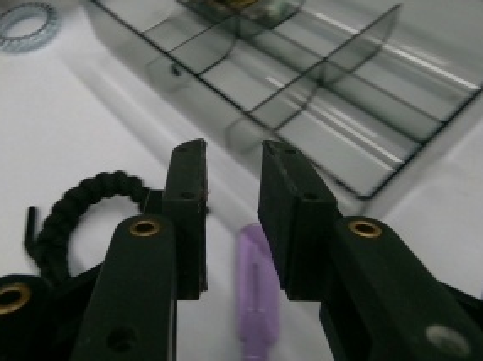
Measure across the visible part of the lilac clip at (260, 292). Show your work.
Actual size ≈ 1.5 cm
Opposite edges: (237, 292), (277, 292)
Size in the image = 277 - 237 = 40 px
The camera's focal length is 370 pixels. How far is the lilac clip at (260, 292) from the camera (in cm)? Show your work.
Distance from the camera = focal length · actual size / size in the image = 370 · 1.5 / 40 = 13.9 cm
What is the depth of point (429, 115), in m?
0.17
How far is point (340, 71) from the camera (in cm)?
18.4
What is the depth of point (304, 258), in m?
0.07
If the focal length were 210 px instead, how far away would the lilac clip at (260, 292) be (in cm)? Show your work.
Distance from the camera = focal length · actual size / size in the image = 210 · 1.5 / 40 = 7.9 cm
